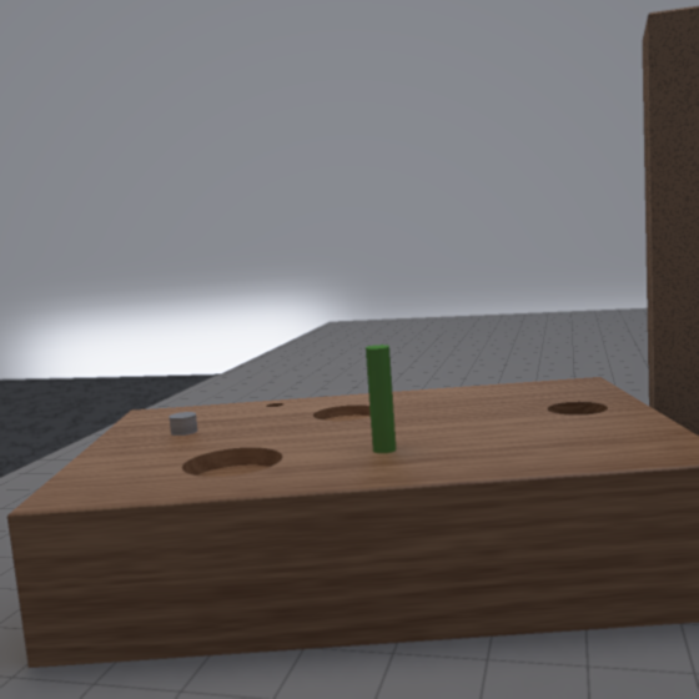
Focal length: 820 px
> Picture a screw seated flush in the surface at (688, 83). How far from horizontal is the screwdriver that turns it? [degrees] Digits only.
0
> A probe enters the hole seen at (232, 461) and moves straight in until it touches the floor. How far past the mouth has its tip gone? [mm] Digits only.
6
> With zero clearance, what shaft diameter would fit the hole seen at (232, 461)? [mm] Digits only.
30
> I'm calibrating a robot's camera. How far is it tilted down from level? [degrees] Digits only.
9
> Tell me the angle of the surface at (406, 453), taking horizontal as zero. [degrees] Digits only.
0
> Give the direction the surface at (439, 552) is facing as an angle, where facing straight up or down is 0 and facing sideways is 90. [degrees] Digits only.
90
